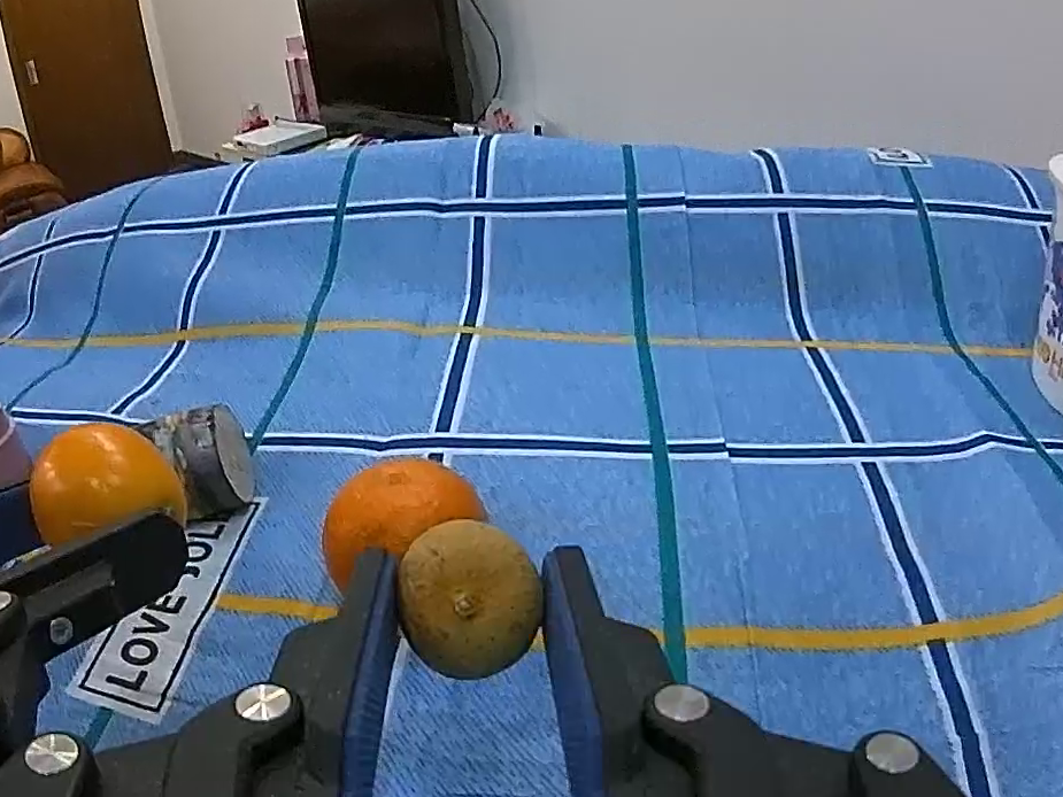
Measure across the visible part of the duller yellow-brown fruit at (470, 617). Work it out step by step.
Actual size ≈ 2.7 cm
Edges: (470, 520), (470, 679)
Size in pixels = 679 - 520 = 159 px
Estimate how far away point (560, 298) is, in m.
0.332
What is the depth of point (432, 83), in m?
1.755
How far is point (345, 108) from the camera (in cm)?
211.0
